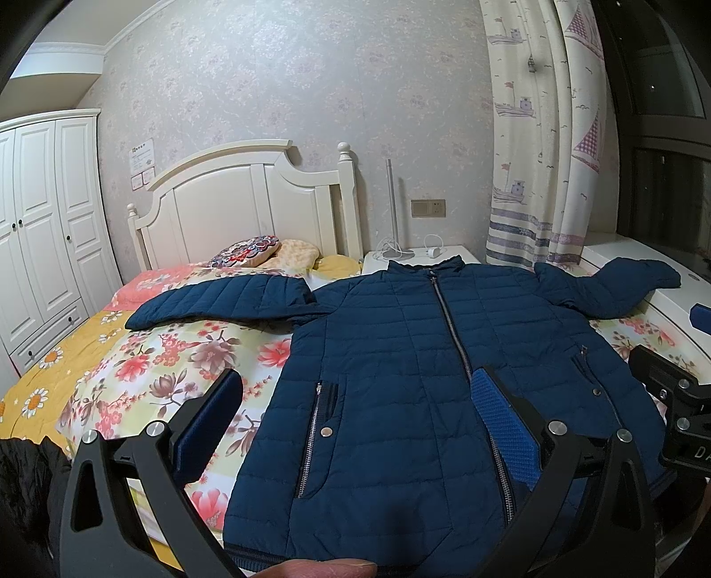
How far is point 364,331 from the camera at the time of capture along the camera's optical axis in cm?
47.9

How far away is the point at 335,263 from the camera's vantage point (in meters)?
1.271

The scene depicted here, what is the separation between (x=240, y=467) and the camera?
0.835 feet

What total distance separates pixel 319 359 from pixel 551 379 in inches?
13.92

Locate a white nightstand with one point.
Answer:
[418,258]

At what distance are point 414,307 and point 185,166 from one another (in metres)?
1.435

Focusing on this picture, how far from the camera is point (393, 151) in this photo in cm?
117.6

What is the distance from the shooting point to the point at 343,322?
508 mm

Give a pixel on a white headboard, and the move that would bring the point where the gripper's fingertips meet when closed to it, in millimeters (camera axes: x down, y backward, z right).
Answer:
[240, 200], offset (-517, -1135, -609)

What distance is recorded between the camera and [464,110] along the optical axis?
1.046 meters

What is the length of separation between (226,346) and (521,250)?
1.098 meters

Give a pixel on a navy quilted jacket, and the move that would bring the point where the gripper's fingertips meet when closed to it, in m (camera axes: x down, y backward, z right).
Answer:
(400, 356), offset (0.060, -0.278, 0.064)

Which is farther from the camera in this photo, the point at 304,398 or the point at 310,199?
the point at 310,199

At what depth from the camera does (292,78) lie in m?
1.008

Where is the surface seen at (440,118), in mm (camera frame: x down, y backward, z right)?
(-842, -1081, 394)

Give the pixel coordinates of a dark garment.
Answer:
(22, 489)

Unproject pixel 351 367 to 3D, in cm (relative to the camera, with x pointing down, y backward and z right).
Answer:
(11.0, -40.1, -1.1)

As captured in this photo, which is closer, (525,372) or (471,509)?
(471,509)

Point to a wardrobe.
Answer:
[40, 222]

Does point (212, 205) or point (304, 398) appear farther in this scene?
point (212, 205)

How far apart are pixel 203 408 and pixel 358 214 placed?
4.233ft

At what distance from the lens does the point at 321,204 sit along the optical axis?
1267mm
